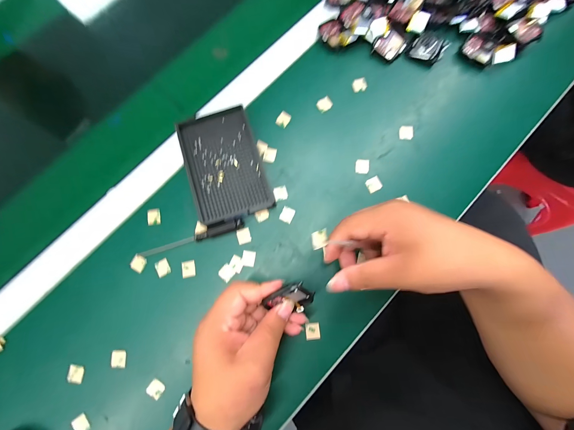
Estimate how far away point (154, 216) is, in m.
0.305
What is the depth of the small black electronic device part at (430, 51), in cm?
33.5
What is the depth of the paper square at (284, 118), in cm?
32.7
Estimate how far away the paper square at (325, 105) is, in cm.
33.1
